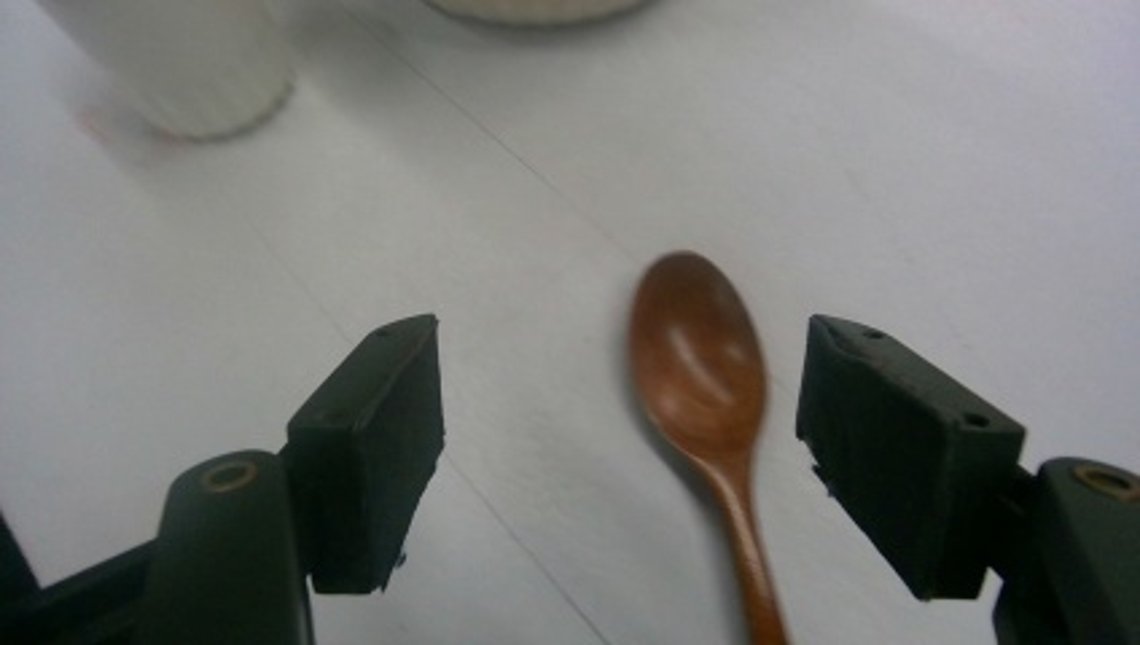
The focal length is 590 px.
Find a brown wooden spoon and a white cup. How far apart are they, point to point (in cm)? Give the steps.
Brown wooden spoon: pixel (695, 345), depth ~ 17.9 cm
White cup: pixel (192, 55), depth ~ 19.8 cm
Offset across the image ~ 19.4 cm
Depth offset = 19.8 - 17.9 = 1.9 cm
Total distance = sqrt(offset across the image**2 + depth offset**2) = sqrt(19.4**2 + 1.9**2) = 19.5 cm
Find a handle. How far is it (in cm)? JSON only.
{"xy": [729, 477], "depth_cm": 16.6}
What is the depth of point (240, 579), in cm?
5.2
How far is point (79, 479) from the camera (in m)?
0.179
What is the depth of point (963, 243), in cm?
21.2
